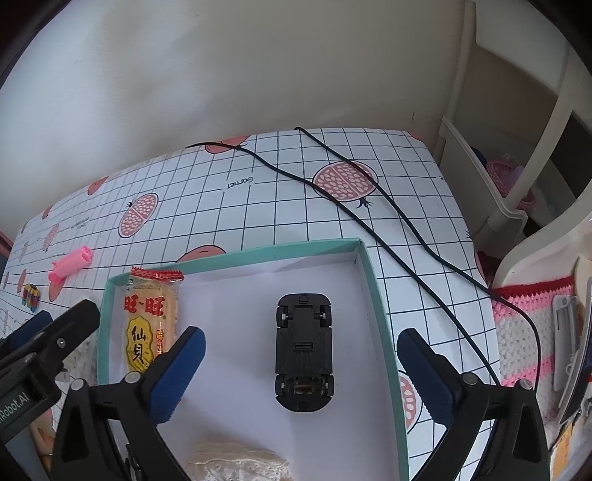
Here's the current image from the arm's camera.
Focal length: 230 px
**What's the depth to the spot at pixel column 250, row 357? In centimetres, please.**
14.8 cm

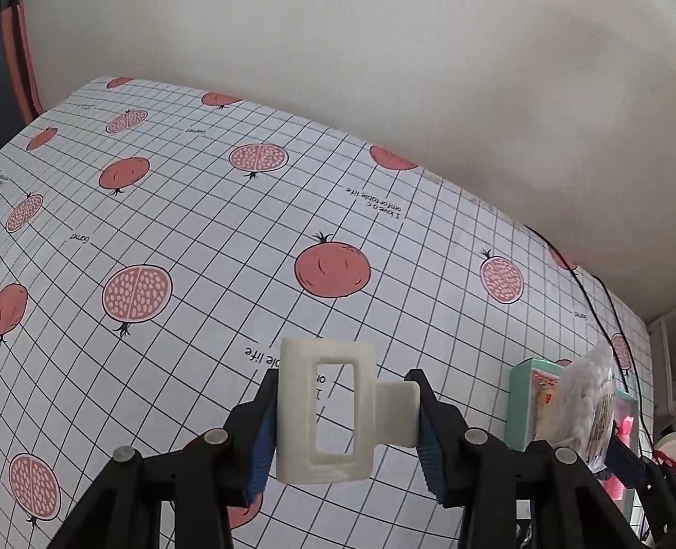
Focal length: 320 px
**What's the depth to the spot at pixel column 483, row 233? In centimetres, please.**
37.0 cm

